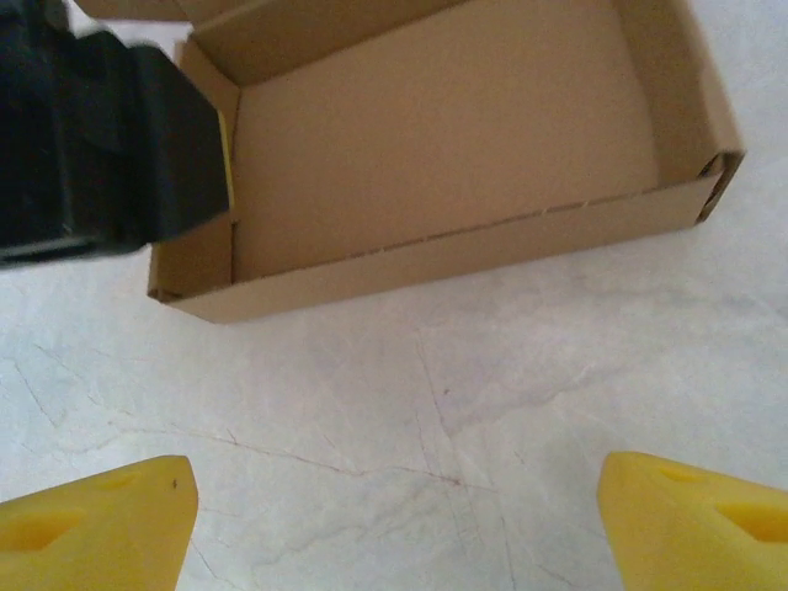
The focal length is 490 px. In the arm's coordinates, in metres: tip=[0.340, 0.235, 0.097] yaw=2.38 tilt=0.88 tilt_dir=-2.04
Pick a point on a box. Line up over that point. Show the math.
Box: at (422, 140)
Where the gripper would land: (476, 480)
Gap right in the picture ≈ -0.012 m
Gap up in the picture ≈ 0.143 m
Picture right, in the arm's axes = (cos(yaw), sin(yaw)) = (cos(2.38), sin(2.38)) = (-0.724, 0.690)
Picture up, in the arm's axes = (-sin(yaw), cos(yaw)) = (-0.690, -0.724)
Move = gap right * picture right + gap up * picture up = -0.012 * (-0.724, 0.690) + 0.143 * (-0.690, -0.724) = (-0.090, -0.112) m
Goal = tip + move = (0.340, 0.235) + (-0.090, -0.112) = (0.250, 0.123) m
Distance to move = sqrt((-0.090)^2 + (-0.112)^2) = 0.144 m
Lined up before moving (within 0.02 m)? 0.144 >= 0.02, so no
